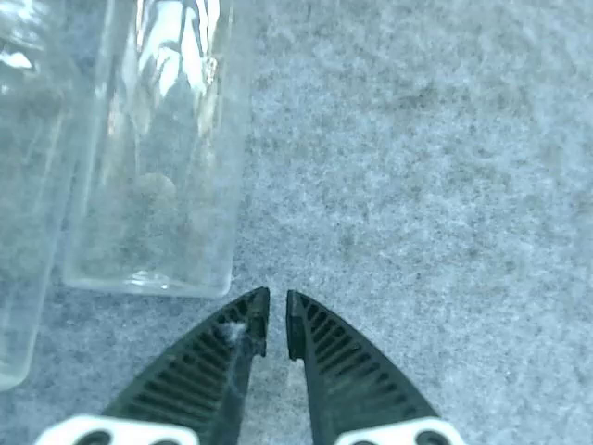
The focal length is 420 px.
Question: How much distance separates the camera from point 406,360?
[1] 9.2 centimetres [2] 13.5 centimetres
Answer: 2

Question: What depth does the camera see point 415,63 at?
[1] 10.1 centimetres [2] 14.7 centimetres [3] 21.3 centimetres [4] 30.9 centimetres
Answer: 2

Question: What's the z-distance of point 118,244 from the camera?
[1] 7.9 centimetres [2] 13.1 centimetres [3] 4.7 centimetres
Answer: 2

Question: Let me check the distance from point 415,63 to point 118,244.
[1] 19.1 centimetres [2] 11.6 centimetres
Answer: 2

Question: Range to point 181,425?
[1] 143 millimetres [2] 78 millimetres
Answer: 2

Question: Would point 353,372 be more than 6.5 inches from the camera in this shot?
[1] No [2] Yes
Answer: 1

